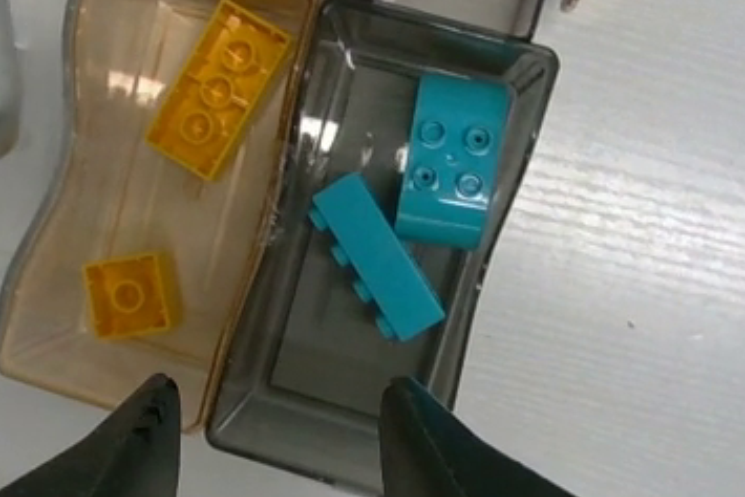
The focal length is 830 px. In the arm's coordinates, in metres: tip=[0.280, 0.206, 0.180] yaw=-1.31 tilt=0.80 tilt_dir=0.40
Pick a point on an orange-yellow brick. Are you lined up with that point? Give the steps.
Orange-yellow brick: pixel (217, 93)
Where the gripper would land, going straight down: (353, 299)
Gap right in the picture ≈ -0.051 m
Gap up in the picture ≈ 0.082 m
Picture right, in the arm's axes = (cos(yaw), sin(yaw)) = (cos(-1.31), sin(-1.31)) = (0.258, -0.966)
Picture up, in the arm's axes = (-sin(yaw), cos(yaw)) = (0.966, 0.258)
Move = gap right × picture right + gap up × picture up = -0.051 × (0.258, -0.966) + 0.082 × (0.966, 0.258) = (0.066, 0.070) m
Target = tip + move = (0.280, 0.206) + (0.066, 0.070) = (0.346, 0.276) m
Length of the move = √(0.066² + 0.070²) = 0.096 m
Lined up (within 0.02 m)? 0.096 ≥ 0.02, so no
